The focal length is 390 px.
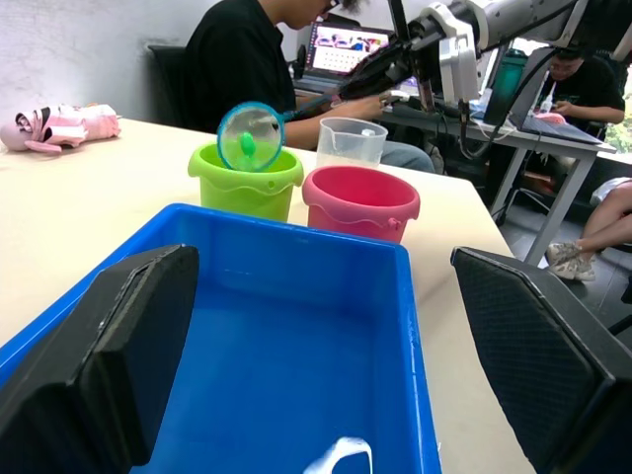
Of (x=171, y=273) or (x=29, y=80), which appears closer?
(x=171, y=273)

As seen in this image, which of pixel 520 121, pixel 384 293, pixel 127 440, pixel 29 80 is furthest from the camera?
pixel 520 121

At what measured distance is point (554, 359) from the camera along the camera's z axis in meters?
0.063

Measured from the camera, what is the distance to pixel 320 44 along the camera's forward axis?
5.145ft

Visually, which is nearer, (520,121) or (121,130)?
(121,130)

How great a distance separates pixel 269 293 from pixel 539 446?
0.277 m

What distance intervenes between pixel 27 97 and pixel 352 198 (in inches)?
25.01

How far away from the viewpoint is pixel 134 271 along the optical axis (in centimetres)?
7.3

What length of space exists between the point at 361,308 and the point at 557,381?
0.867 feet

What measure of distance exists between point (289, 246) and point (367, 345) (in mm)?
98

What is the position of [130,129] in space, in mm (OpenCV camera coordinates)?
(-356, -208, 758)

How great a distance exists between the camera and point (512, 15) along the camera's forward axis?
35.8cm

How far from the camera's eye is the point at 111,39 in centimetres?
83.3

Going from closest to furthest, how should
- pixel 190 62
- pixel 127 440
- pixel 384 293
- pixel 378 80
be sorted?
pixel 127 440 < pixel 384 293 < pixel 378 80 < pixel 190 62

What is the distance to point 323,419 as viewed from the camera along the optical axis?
23.8cm

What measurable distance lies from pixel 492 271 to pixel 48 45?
881mm

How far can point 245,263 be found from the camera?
0.325 meters

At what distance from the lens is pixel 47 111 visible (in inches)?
23.45

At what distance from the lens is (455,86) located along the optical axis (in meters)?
0.348

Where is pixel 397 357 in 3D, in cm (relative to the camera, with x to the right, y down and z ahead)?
(4.8, 6.8, 21.8)

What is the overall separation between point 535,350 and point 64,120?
0.717 metres

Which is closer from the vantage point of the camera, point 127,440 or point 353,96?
point 127,440

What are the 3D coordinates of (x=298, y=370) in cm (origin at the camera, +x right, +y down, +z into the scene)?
(-1.0, 9.4, 27.0)
